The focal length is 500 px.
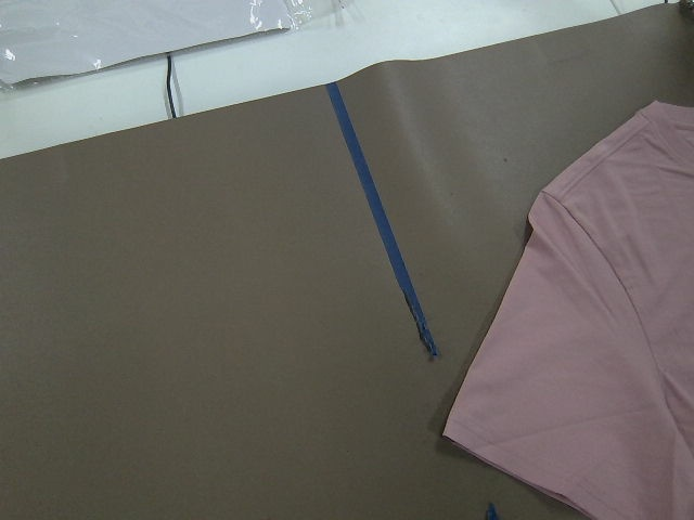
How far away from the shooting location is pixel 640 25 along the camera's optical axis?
0.49m

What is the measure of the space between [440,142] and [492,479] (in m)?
0.27

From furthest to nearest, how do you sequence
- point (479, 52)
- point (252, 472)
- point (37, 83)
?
point (37, 83) → point (479, 52) → point (252, 472)

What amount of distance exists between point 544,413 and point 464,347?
73mm

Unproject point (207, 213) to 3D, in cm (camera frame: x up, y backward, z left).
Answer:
(3.9, -40.0, 11.1)

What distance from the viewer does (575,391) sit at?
371 millimetres

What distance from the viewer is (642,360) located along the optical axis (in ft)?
1.25

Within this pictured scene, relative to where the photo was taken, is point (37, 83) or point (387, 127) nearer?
point (387, 127)

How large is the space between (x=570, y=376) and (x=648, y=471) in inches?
3.22

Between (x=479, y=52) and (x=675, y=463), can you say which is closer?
(x=675, y=463)

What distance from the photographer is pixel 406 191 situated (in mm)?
417

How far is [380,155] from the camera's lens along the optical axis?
42.6cm

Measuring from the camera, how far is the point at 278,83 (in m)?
0.56

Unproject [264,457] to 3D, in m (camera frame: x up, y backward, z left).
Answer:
(-0.133, -0.345, 0.057)

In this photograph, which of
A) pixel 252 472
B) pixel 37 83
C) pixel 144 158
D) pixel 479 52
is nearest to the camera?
pixel 252 472

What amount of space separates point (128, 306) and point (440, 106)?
0.31 metres

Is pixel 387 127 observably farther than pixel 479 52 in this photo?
No

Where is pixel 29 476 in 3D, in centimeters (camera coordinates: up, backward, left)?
(-14.2, -33.2, 21.1)

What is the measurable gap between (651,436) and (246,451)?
289 millimetres

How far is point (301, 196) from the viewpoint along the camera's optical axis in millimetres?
410

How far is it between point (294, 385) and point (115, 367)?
127 millimetres

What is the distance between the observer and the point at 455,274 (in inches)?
15.58

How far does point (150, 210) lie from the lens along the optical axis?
0.40 metres
